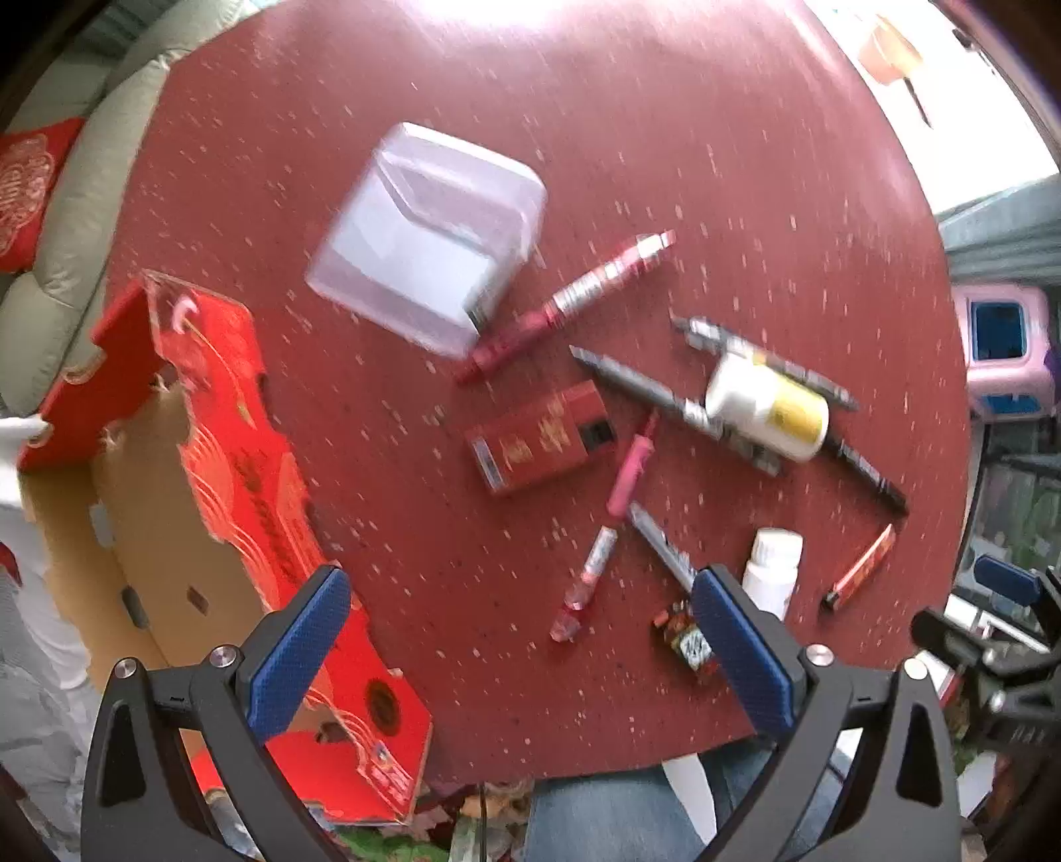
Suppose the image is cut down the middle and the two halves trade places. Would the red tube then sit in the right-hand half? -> no
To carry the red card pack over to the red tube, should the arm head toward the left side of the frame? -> no
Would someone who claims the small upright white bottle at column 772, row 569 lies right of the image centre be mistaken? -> no
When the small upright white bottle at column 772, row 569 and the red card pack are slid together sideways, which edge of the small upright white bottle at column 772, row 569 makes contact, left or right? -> left
